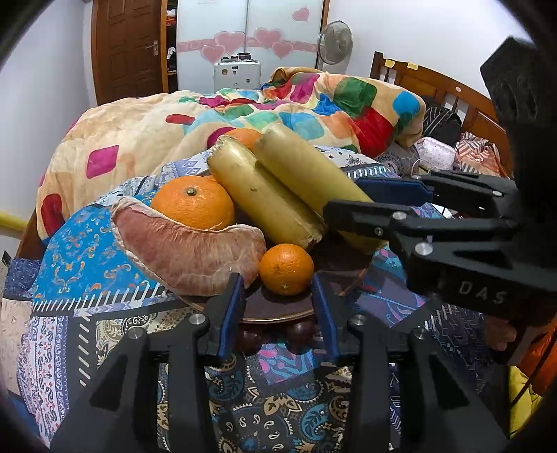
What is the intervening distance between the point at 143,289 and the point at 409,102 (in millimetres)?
733

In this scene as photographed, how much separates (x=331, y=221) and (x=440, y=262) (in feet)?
0.242

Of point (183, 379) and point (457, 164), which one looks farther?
point (457, 164)

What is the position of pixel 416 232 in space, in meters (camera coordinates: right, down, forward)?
(0.057, 0.003, 0.076)

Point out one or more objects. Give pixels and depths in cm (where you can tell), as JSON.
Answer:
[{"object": "wooden headboard", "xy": [435, 83], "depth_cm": 82.9}, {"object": "heaped colourful blanket", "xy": [243, 111], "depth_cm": 56.3}, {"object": "dark brown plate", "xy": [279, 316], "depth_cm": 11.5}, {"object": "blue patterned bedsheet", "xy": [86, 250]}, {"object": "pink pomelo segment", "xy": [188, 254], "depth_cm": 11.2}]

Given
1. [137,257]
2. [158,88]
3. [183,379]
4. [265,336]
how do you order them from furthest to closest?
[158,88] > [265,336] > [137,257] > [183,379]

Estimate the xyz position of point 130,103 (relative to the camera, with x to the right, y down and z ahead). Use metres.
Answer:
(-0.559, -0.455, 0.562)

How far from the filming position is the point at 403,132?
0.605 m

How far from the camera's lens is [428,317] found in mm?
130

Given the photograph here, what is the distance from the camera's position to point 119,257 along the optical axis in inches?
6.24

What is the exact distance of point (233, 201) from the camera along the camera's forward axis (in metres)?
0.157

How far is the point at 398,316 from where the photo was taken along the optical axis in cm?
13.3

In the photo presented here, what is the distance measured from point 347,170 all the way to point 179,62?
1.922 meters

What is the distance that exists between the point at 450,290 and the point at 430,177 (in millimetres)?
102

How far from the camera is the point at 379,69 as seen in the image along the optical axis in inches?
46.48

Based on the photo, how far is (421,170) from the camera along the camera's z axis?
30.55 inches

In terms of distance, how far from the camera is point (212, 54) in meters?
1.363

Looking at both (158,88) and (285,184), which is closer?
(285,184)
